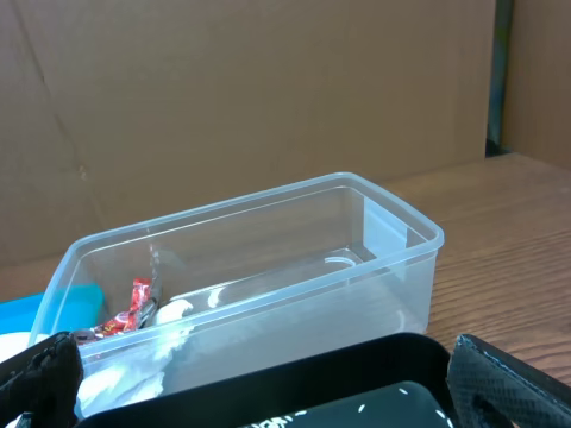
the surface at <483, 323> observed depth: 34.7 centimetres
greater camera distance (the surface at <215, 225>, the surface at <221, 113>): The surface at <221, 113>
depth to the surface at <365, 157>: 64.6 centimetres
